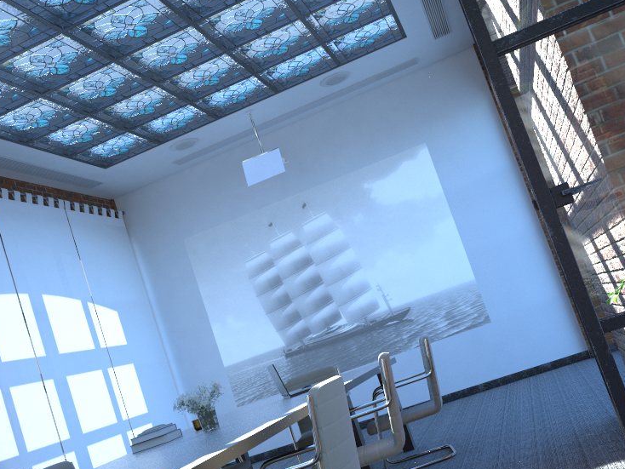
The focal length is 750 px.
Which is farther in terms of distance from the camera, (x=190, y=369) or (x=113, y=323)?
(x=190, y=369)

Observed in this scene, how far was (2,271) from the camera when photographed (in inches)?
296

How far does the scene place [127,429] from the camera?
28.1 feet

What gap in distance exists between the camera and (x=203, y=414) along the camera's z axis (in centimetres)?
471

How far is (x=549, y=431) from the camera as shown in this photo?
210 inches

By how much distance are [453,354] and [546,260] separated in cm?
158

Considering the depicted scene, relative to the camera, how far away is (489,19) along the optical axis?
218 cm

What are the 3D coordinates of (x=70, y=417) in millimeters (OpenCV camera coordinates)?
(-2477, 1873, 7668)

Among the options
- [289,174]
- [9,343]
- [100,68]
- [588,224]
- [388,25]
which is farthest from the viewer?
[289,174]

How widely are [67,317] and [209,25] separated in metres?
3.67

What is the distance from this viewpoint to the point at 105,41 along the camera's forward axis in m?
6.25

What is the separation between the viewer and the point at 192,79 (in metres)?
7.56

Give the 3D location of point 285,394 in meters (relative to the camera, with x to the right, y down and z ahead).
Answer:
(-0.20, 1.22, 5.71)

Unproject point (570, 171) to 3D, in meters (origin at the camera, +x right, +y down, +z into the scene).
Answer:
(0.71, -0.17, 2.09)

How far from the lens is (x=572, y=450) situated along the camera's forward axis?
4.51 meters

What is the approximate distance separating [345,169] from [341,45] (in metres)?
2.06

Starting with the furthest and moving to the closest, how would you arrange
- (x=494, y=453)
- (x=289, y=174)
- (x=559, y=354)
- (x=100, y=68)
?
(x=289, y=174) > (x=559, y=354) > (x=100, y=68) > (x=494, y=453)

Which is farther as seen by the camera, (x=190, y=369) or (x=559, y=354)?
(x=190, y=369)

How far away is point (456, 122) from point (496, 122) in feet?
1.58

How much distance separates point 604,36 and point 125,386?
7.77 metres

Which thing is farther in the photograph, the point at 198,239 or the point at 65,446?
the point at 198,239

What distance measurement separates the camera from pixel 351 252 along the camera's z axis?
9579mm

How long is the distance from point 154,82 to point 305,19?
1557mm
